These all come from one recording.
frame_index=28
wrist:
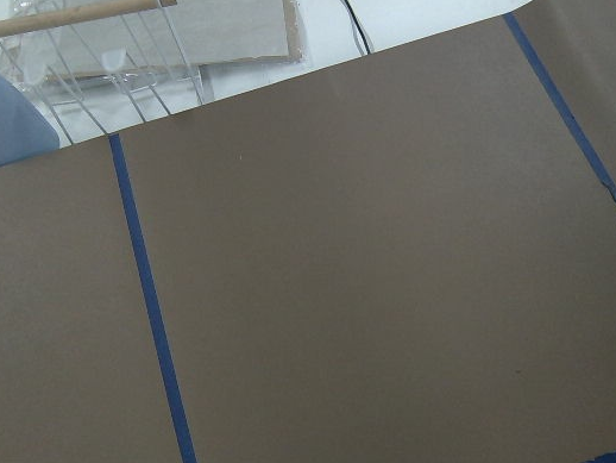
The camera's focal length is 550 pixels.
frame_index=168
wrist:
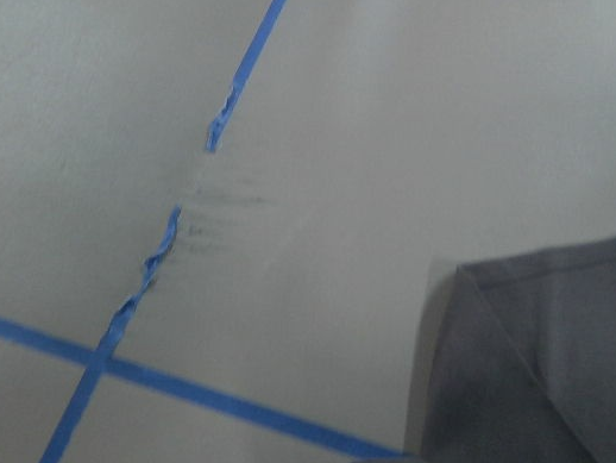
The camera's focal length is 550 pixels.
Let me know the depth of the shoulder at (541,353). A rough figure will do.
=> 0.31 m from the camera.
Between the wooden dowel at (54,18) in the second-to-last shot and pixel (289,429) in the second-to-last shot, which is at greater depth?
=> The wooden dowel at (54,18) in the second-to-last shot.
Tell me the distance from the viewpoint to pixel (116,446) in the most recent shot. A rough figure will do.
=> I'd estimate 0.28 m.
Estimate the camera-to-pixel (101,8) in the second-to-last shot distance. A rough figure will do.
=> It's 0.49 m away.
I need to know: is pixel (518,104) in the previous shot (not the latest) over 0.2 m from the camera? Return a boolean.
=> True
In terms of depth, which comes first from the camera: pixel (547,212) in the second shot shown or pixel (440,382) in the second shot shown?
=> Closer: pixel (440,382) in the second shot shown
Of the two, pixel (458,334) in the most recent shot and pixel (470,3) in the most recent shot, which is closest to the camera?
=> Closer: pixel (458,334) in the most recent shot
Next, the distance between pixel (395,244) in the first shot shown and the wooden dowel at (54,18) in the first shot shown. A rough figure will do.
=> Around 0.35 m.
